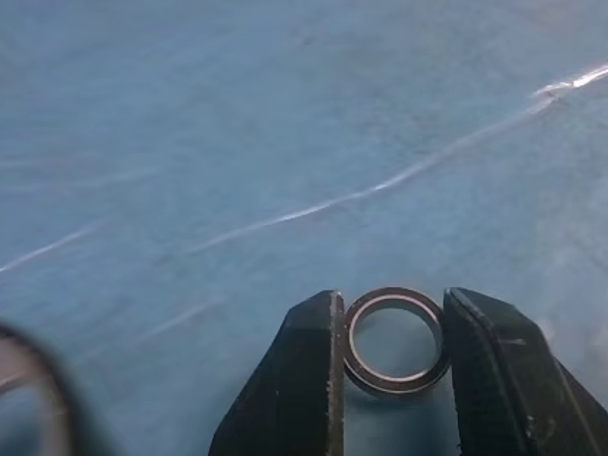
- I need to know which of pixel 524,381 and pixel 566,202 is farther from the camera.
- Pixel 566,202.
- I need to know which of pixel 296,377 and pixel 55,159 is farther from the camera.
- Pixel 55,159.
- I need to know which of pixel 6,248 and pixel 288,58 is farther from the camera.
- Pixel 288,58.
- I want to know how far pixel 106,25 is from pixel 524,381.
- Around 18.1 cm.
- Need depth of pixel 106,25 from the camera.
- Around 19.6 cm.
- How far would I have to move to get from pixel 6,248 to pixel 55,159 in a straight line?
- Around 3.0 cm.
